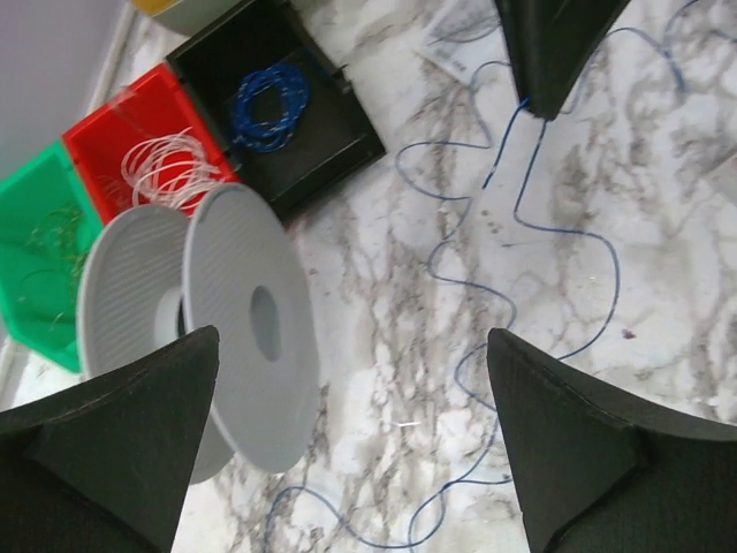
Hey, which is nearer the camera, pixel (x=331, y=241) or pixel (x=494, y=478)? pixel (x=494, y=478)
in the picture how much farther away pixel (x=395, y=146) is than pixel (x=199, y=408)
Round it. 30 cm
Using depth, how far is pixel (x=183, y=416) from pixel (x=494, y=478)? Round it. 32 cm
Check whether the distance from the camera to pixel (x=55, y=180) is below 60 cm. yes
